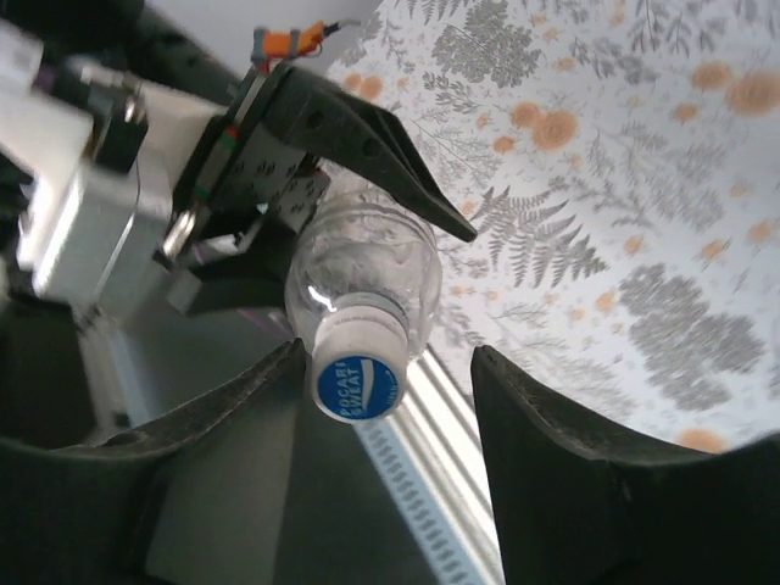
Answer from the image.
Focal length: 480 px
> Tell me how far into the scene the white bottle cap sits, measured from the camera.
I'd estimate 0.140 meters.
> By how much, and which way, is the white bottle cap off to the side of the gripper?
My estimate is 0.007 meters to the left.
